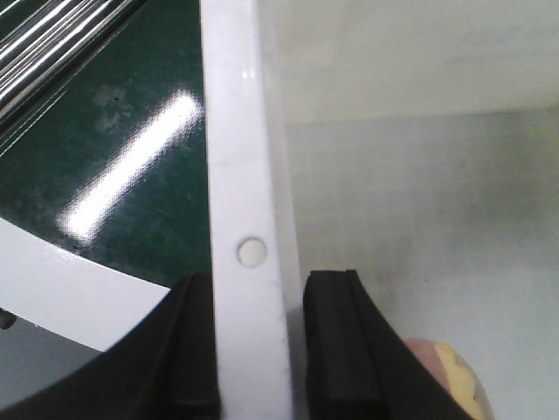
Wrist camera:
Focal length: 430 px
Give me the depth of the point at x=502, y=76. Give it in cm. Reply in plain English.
In this image, the depth of the point at x=502, y=76 is roughly 28.1 centimetres.

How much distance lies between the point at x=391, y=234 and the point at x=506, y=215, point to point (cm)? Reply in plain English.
A string stretched from the point at x=391, y=234 to the point at x=506, y=215 would measure 8.7 centimetres.

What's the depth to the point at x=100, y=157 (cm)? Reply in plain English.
The camera sees the point at x=100, y=157 at a depth of 40.5 centimetres.

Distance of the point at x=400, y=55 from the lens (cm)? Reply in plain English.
From the viewpoint of this photo, the point at x=400, y=55 is 24.0 centimetres away.

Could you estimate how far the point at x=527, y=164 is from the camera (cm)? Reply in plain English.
Along the camera's viewing axis, the point at x=527, y=164 is 32.9 centimetres out.

